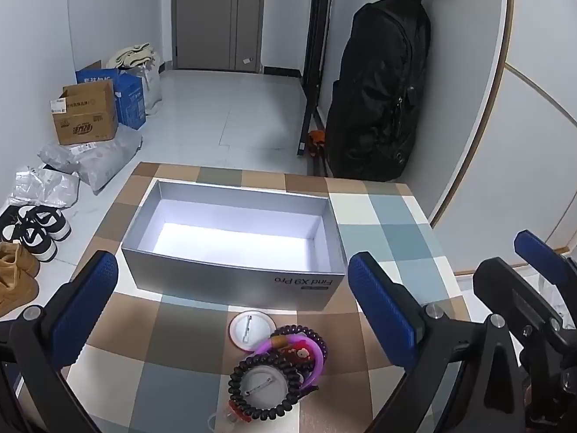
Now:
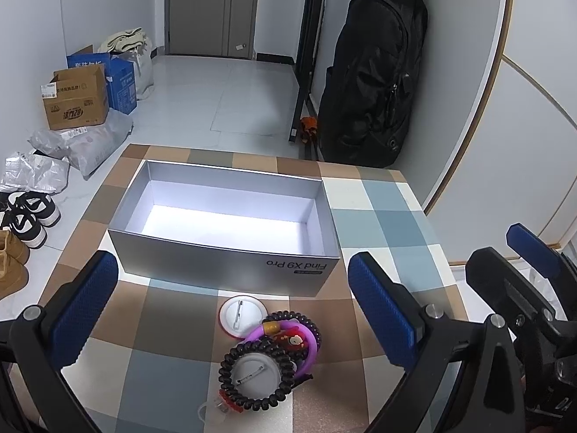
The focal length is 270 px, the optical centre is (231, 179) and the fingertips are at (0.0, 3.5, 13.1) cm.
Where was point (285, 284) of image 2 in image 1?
[293, 300]
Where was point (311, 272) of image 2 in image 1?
[318, 288]
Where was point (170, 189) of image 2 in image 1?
[181, 208]
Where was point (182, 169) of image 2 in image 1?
[193, 189]
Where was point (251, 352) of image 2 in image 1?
[260, 364]
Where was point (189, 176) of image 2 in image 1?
[200, 195]
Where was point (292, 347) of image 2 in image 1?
[299, 360]
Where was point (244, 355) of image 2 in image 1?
[253, 367]
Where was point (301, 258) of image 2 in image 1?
[308, 275]
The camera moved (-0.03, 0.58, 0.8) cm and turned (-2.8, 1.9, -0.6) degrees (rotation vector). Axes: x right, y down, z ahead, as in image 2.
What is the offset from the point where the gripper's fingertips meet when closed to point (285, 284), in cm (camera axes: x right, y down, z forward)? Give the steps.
Match in image 1: (293, 300)
Lens distortion: too large to triangulate
Depth ≈ 21.0 cm
Right of the camera ≈ 4.5 cm
Down from the camera ≈ 8.8 cm
Offset = (right, down, depth) - fingertips = (4.5, 8.8, 21.0) - (0.0, 3.5, 13.1) = (4.5, 5.3, 7.9) cm
If I closed now, would that point be between the fingertips? no
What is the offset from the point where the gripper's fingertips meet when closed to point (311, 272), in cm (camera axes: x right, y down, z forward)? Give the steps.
Match in image 1: (318, 288)
Lens distortion: too large to triangulate
Depth ≈ 19.6 cm
Right of the camera ≈ 6.3 cm
Down from the camera ≈ 7.3 cm
Offset = (right, down, depth) - fingertips = (6.3, 7.3, 19.6) - (0.0, 3.5, 13.1) = (6.3, 3.8, 6.5) cm
If I closed now, would that point be between the fingertips? no
